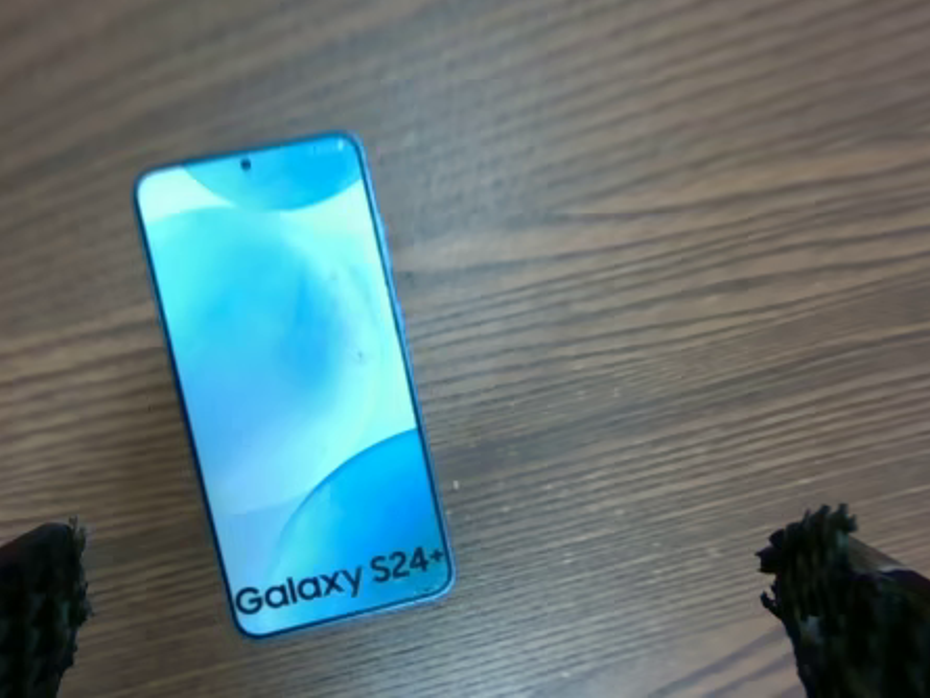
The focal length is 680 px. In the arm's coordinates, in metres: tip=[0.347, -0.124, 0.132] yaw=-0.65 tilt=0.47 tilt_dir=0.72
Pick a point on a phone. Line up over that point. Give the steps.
Phone: at (258, 216)
Where the gripper would land: (373, 427)
Error right in the picture ≈ -0.038 m
Error up in the picture ≈ 0.068 m
Picture right, in the arm's axes = (cos(yaw), sin(yaw)) = (cos(-0.65), sin(-0.65)) = (0.796, -0.605)
Picture up, in the arm's axes = (-sin(yaw), cos(yaw)) = (0.605, 0.796)
Move = error right × picture right + error up × picture up = -0.038 × (0.796, -0.605) + 0.068 × (0.605, 0.796) = (0.011, 0.077) m
New position = tip + move = (0.347, -0.124) + (0.011, 0.077) = (0.358, -0.047) m
Length of the move = √(0.011² + 0.077²) = 0.078 m
Lined up before the move (within 0.02 m)? 0.078 ≥ 0.02, so no
